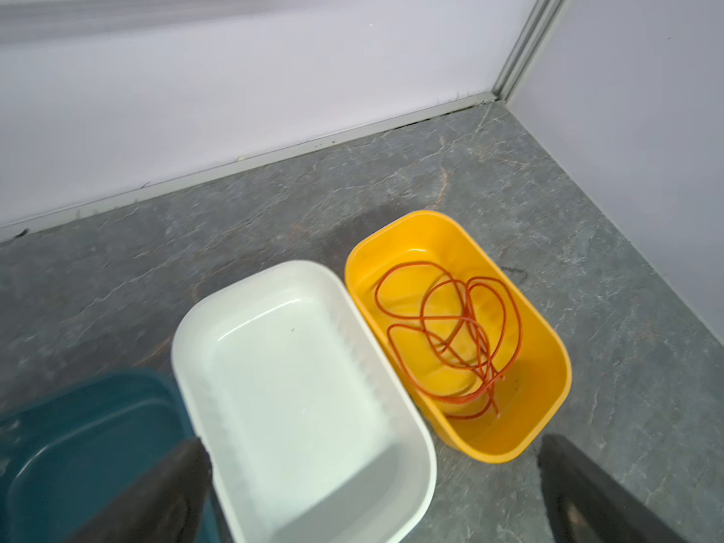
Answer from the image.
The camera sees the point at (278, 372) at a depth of 0.36m.
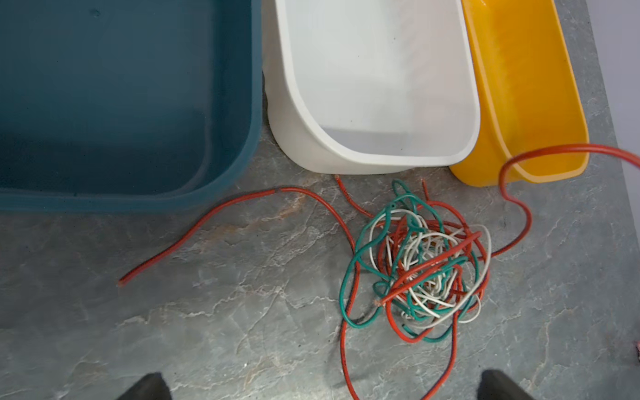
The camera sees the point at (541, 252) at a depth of 0.37m.
